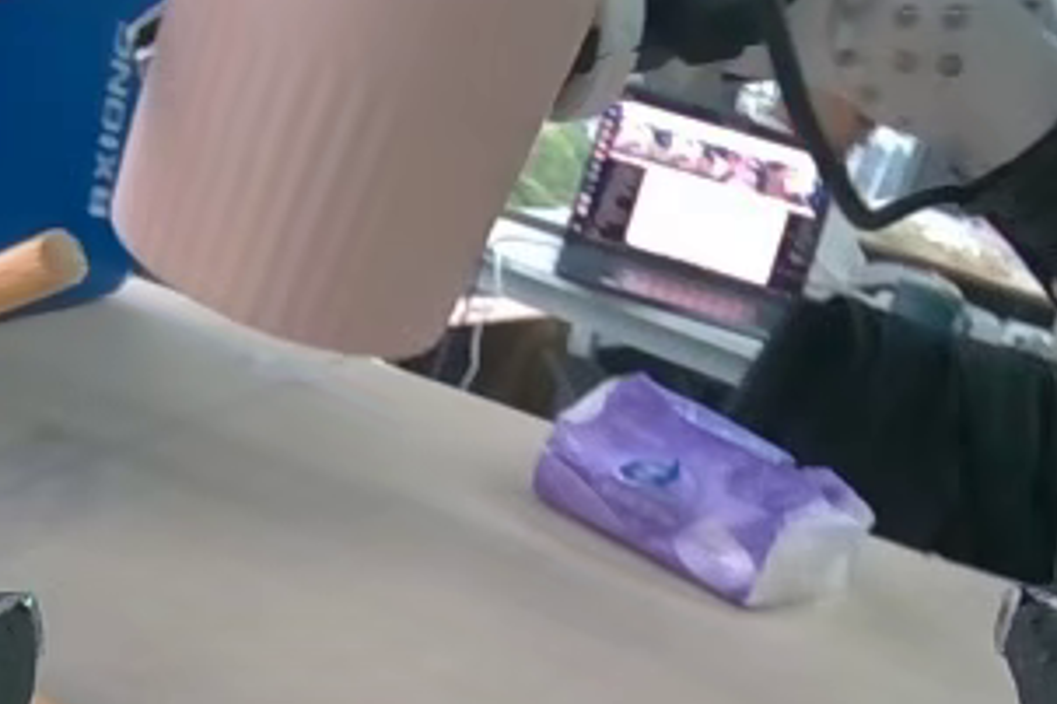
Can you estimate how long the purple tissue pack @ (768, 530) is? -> 13.8 centimeters
